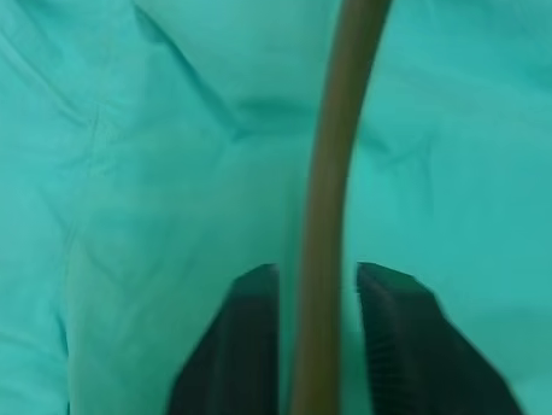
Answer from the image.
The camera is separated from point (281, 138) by 0.156 m.
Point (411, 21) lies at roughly 0.162 m from the camera.
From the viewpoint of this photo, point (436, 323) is 0.074 m away.
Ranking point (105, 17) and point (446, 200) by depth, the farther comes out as point (105, 17).
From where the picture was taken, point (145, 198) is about 0.145 m away.
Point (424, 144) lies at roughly 0.151 m from the camera.
